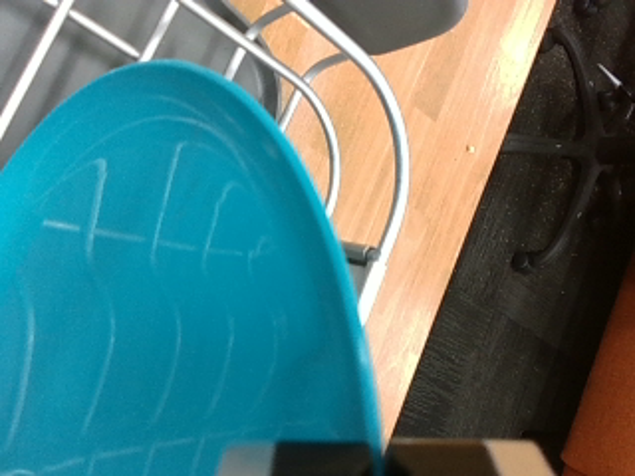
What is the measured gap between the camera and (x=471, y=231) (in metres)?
1.550

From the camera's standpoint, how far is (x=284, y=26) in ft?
0.986

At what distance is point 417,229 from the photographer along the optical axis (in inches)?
15.15

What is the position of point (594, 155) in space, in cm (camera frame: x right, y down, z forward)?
(68.6, -20.9, 157.2)

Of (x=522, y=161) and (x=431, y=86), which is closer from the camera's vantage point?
(x=431, y=86)

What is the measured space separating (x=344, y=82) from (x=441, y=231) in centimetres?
12.2

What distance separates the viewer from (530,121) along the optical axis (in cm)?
161.8

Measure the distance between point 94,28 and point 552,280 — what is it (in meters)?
1.764

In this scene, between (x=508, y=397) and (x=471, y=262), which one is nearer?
(x=471, y=262)

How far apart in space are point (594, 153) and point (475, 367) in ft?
2.094

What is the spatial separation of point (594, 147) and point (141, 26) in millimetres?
1539

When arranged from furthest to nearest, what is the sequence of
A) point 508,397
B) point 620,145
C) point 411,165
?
point 508,397, point 620,145, point 411,165

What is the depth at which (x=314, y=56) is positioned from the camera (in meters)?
0.314

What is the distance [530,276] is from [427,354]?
430mm

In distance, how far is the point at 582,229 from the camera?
1.857m

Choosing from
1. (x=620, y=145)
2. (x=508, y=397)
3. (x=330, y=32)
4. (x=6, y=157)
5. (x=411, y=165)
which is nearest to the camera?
(x=330, y=32)

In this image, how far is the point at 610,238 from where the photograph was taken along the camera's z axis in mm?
1950

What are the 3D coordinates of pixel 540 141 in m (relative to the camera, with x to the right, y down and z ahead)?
(0.524, -0.234, 1.501)

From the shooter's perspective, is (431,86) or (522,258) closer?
(431,86)

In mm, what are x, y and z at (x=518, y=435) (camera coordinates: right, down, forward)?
(560, 582, 1792)

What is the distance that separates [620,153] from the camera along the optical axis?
1.528 meters

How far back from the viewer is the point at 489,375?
5.483 feet

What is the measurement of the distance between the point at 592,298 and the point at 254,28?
6.327ft
